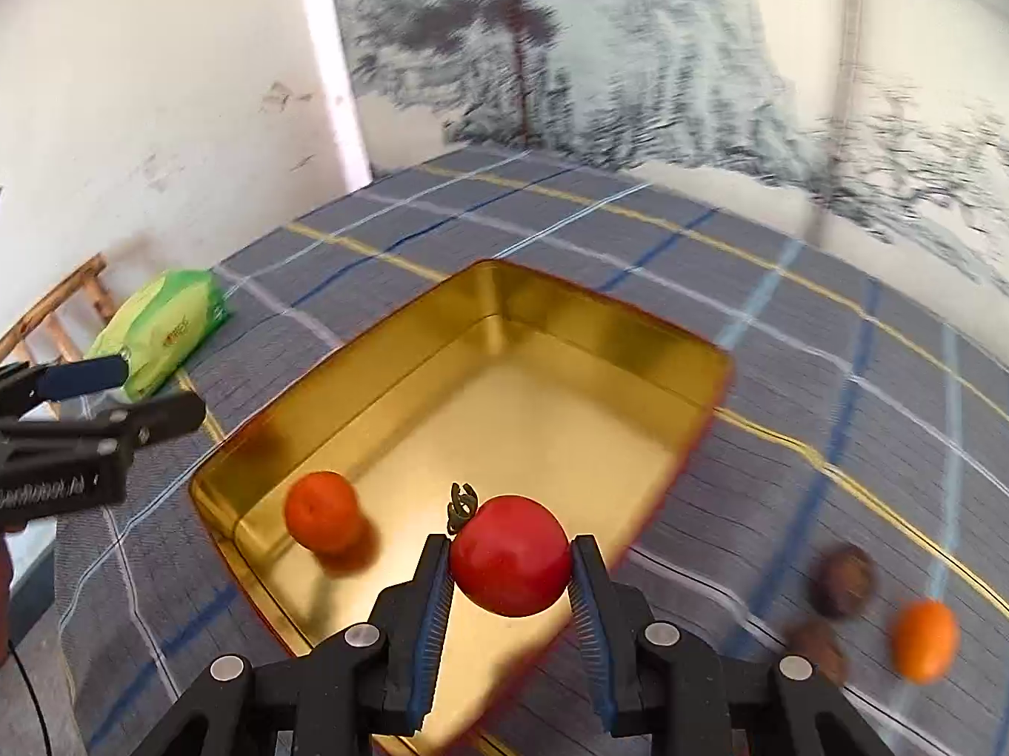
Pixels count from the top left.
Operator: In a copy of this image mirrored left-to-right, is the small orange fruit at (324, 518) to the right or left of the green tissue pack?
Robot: Left.
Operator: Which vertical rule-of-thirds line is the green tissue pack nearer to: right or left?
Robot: Left.
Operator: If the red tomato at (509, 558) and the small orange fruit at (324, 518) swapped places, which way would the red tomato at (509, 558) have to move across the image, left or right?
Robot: Left.
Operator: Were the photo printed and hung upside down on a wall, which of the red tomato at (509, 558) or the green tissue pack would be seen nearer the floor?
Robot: The green tissue pack.
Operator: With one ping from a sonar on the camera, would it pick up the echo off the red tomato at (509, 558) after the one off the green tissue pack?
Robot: No.
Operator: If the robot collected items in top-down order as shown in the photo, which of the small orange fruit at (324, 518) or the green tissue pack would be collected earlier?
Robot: The green tissue pack.
